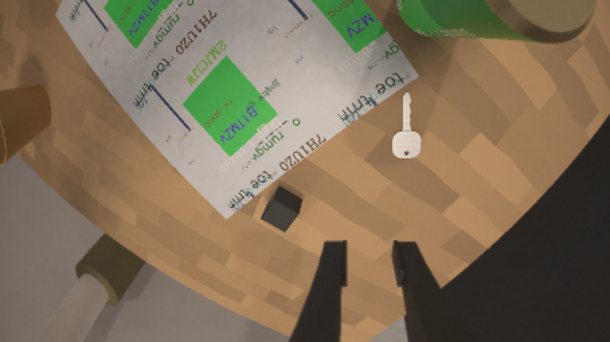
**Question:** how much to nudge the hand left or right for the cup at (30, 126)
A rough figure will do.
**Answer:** 34 centimeters left

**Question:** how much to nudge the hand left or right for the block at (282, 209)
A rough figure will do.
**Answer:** 6 centimeters left

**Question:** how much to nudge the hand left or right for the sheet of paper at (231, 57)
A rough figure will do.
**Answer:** 9 centimeters left

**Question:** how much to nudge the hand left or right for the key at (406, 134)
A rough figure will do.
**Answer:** 4 centimeters right

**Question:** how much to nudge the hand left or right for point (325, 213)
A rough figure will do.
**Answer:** 3 centimeters left

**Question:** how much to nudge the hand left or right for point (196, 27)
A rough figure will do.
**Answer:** 12 centimeters left

